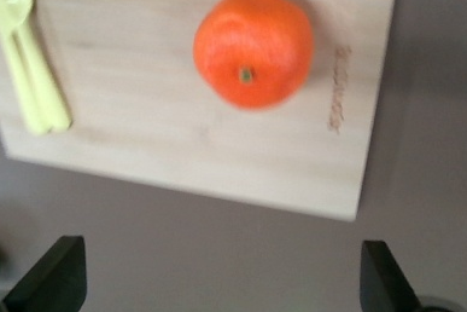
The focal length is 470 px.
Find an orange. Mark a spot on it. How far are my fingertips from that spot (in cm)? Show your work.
Where the fingertips would meet: pixel (224, 266), depth ~ 16.4 cm
Orange: pixel (254, 44), depth ~ 26.9 cm
Ahead = object depth - fingertip depth = 26.9 - 16.4 = 10.5 cm
Right of the fingertips ~ 1.1 cm
Down from the fingertips ~ -8.8 cm
Distance = sqrt(ahead**2 + right**2 + down**2) = sqrt(10.5**2 + 1.1**2 + (-8.8)**2) = 13.7 cm
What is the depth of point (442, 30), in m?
0.307
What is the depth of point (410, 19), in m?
0.309
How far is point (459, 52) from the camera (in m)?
0.312
